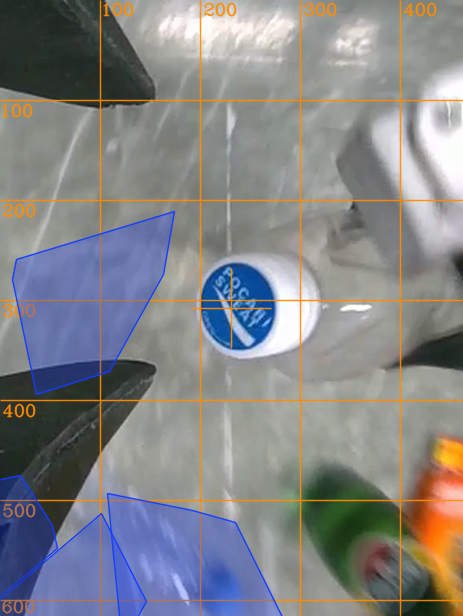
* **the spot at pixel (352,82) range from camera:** 0.469 metres
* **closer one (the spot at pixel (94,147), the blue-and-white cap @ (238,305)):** the blue-and-white cap @ (238,305)
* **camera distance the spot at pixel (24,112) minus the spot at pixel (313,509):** -0.086 metres
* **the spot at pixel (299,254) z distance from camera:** 0.183 metres
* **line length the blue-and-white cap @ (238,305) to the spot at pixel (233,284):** 0.006 metres
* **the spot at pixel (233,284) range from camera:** 0.171 metres
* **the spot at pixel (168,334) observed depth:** 0.472 metres
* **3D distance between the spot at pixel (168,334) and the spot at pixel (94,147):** 0.146 metres
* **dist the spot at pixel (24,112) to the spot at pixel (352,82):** 0.243 metres
